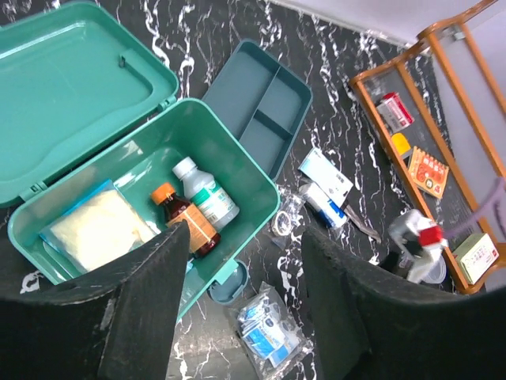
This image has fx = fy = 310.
What is the projected distance from the fingertips to the white bottle at pixel (204, 191) along the approach direction? Measure in m. No need to be exact. Just the number. Answer: 0.17
How far forward until the jaws are level with the brown bottle at pixel (178, 209)? Measure in m. No need to be exact. Just the number. Answer: 0.14
Would you say the brown bottle at pixel (178, 209) is left or right of the gripper? Answer: left
